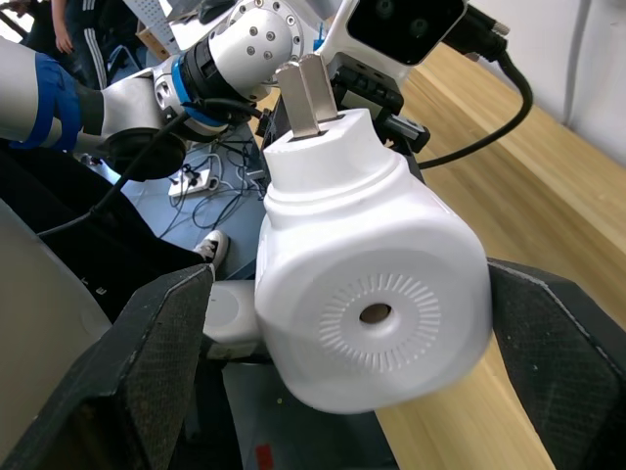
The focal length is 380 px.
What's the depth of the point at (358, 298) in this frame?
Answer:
roughly 8.9 centimeters
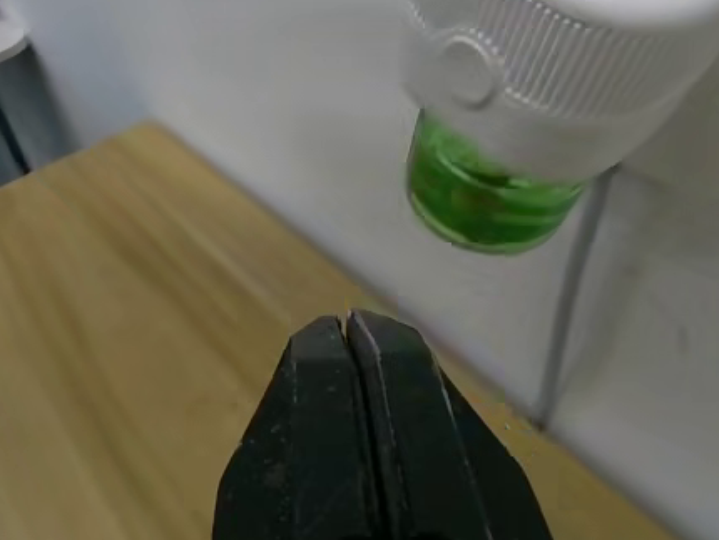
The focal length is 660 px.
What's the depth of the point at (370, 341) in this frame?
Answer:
roughly 8.2 centimeters
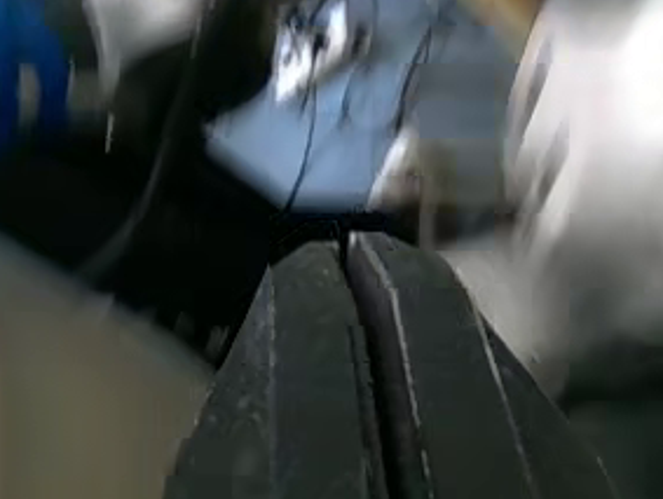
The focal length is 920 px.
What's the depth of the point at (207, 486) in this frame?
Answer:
roughly 6.8 centimeters
